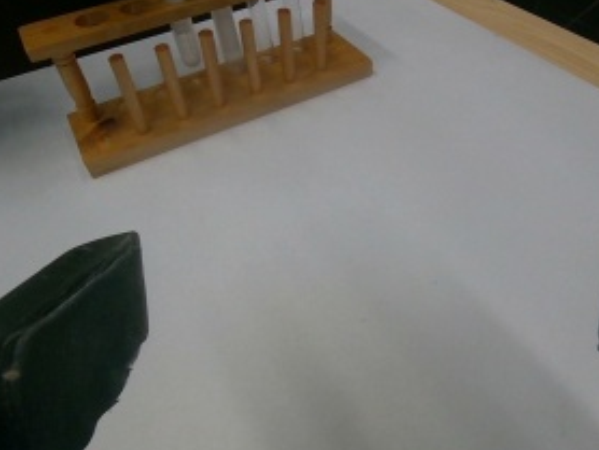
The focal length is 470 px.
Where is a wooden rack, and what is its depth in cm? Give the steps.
Pixel: (130, 128)
Endpoints: (73, 97), (330, 27)
Apparent size = sqrt((330 - 73)**2 + (97 - 27)**2) = 266 px
True size ~ 20.2 cm
Depth = focal length * true size / apparent size = 470 * 20.2 / 266 = 35.7 cm
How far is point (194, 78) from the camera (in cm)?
38.2
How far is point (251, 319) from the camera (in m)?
0.253
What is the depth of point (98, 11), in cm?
31.3
